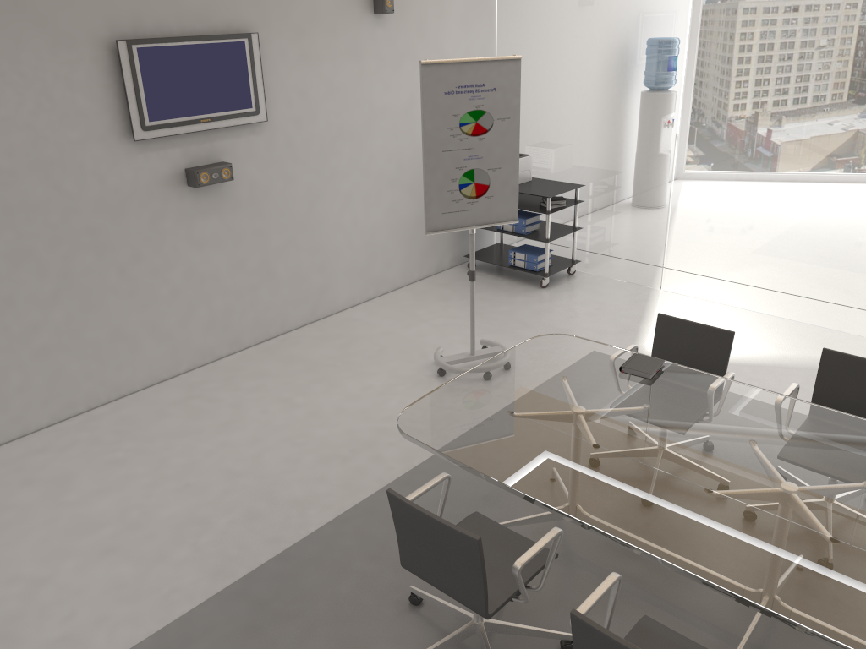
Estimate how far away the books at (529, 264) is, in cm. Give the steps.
Edges: (508, 264), (545, 266)
Real size ~ 33.9 cm
Size in the image = sqrt((545 - 508)**2 + (266 - 264)**2) = 37 px
Focal length ~ 750 px
Depth = focal length * real size / size in the image = 750 * 33.9 / 37 = 687.2 cm
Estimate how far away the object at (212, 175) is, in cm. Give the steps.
Edges: (186, 178), (232, 170)
Real size ~ 31.9 cm
Size in the image = sqrt((232 - 186)**2 + (178 - 170)**2) = 47 px
Depth = focal length * real size / size in the image = 750 * 31.9 / 47 = 509.0 cm
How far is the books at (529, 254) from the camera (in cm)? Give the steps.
Edges: (509, 250), (544, 255)
Real size ~ 33.4 cm
Size in the image = sqrt((544 - 509)**2 + (255 - 250)**2) = 35 px
Depth = focal length * real size / size in the image = 750 * 33.4 / 35 = 715.7 cm
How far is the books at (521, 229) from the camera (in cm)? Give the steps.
Edges: (497, 229), (539, 226)
Real size ~ 38.8 cm
Size in the image = sqrt((539 - 497)**2 + (229 - 226)**2) = 42 px
Depth = focal length * real size / size in the image = 750 * 38.8 / 42 = 692.9 cm
